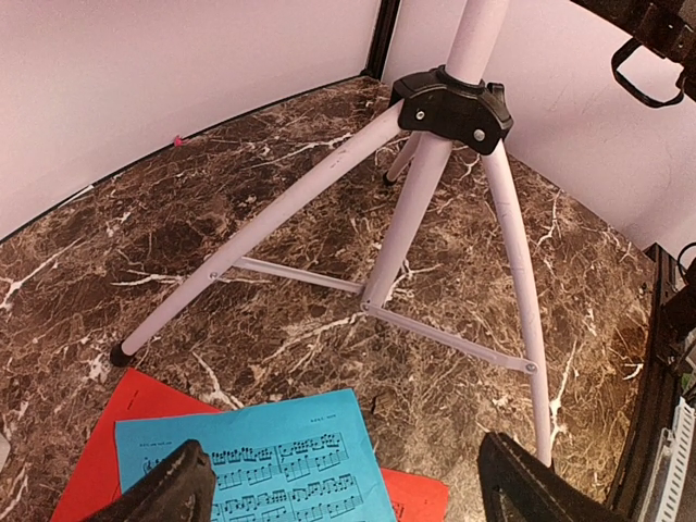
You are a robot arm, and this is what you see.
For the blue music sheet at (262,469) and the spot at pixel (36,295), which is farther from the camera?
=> spot at pixel (36,295)
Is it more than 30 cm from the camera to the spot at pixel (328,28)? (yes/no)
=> Yes.
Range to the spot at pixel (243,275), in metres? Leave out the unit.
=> 0.373
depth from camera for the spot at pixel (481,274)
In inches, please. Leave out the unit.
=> 16.8
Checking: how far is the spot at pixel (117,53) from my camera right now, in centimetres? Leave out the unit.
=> 36.2
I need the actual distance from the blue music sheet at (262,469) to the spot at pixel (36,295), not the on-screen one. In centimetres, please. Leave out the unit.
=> 30.0
